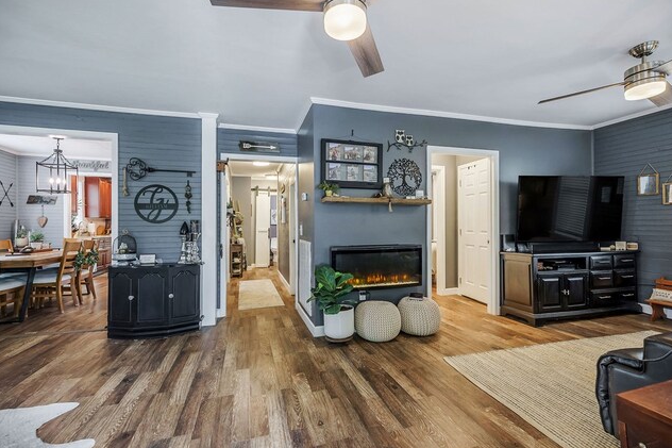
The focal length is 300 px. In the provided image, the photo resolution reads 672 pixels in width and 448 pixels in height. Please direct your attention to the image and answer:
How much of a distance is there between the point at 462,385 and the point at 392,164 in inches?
98.7

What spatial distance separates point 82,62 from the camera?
2744 millimetres

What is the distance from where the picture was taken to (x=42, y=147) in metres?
5.74

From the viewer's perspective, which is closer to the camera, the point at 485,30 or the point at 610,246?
the point at 485,30

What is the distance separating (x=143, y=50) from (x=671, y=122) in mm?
6163

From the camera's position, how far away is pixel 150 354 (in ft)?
9.80

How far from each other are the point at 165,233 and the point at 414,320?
3277 millimetres

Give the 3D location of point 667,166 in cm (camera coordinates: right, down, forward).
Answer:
(439, -76, 398)

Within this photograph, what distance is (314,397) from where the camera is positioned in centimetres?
223

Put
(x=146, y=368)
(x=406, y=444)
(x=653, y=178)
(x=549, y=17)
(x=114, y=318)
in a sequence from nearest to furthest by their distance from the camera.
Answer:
(x=406, y=444) → (x=549, y=17) → (x=146, y=368) → (x=114, y=318) → (x=653, y=178)

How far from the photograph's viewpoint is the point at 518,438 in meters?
1.76

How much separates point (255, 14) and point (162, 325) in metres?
3.29

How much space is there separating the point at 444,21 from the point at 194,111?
3.11 metres

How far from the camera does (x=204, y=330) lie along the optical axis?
3.71m

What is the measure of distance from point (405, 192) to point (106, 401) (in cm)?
348

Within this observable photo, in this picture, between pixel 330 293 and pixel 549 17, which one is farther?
pixel 330 293

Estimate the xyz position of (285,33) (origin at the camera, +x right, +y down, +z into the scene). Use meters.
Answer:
(-0.39, -1.46, 2.33)

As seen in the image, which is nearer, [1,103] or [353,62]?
[353,62]

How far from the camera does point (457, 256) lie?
17.8ft

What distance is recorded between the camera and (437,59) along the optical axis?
2718 mm

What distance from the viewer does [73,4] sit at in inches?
80.0

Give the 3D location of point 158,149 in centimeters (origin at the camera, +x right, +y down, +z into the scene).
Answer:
(-230, -97, 393)

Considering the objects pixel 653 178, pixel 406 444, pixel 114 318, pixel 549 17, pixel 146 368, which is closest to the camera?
pixel 406 444
